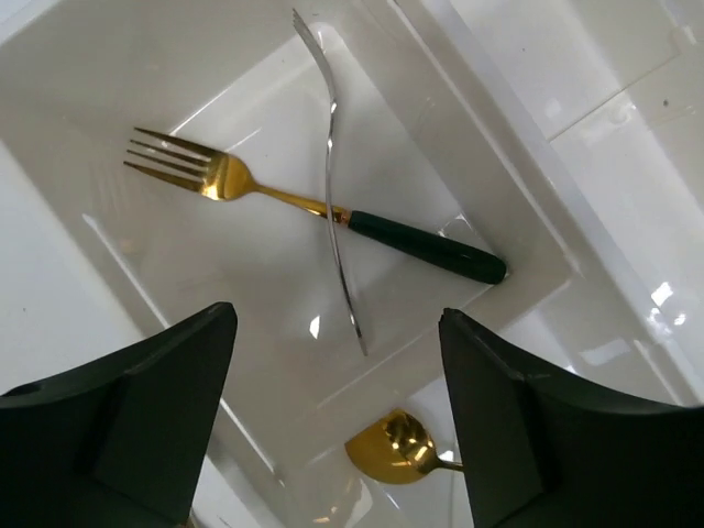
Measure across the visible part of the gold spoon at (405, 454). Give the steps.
Physical span ≈ 3.6 cm
Edges: (379, 481), (428, 433)
Span in pixels = √((428 - 379)² + (481 - 433)²) = 69 px
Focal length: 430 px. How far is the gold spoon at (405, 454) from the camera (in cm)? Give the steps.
Depth = focal length · physical span / span in pixels = 430 · 3.6 / 69 = 22.4 cm
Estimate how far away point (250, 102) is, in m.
0.22
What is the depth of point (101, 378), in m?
0.08
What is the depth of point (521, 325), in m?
0.22
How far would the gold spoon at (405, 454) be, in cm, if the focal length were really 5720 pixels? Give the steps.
Depth = focal length · physical span / span in pixels = 5720 · 3.6 / 69 = 298.4 cm
